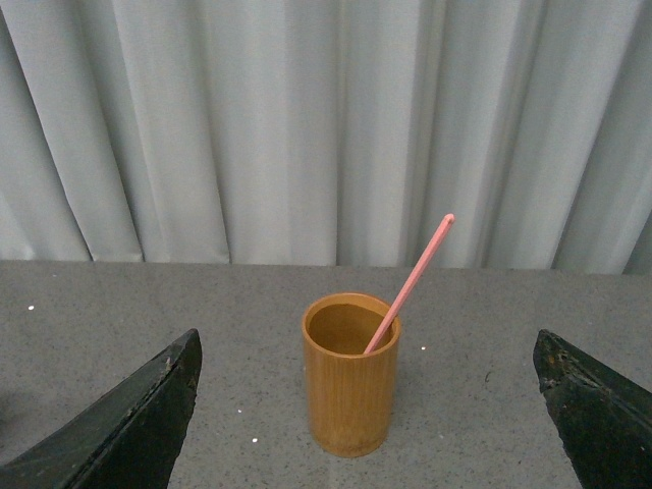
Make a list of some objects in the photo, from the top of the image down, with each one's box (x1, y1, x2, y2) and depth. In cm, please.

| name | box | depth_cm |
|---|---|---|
| gray curtain | [0, 0, 652, 273] | 53.1 |
| pink straw | [364, 214, 455, 355] | 29.1 |
| orange cup | [303, 292, 401, 457] | 32.6 |

